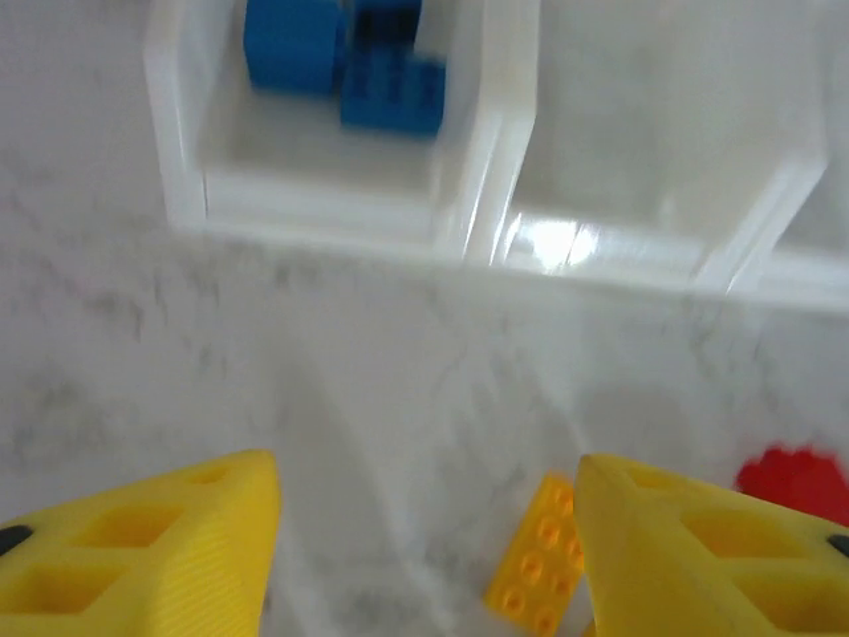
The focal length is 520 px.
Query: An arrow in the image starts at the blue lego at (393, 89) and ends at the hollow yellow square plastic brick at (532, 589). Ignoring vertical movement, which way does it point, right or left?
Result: right
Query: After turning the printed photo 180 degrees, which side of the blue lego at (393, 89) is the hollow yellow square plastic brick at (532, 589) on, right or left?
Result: left
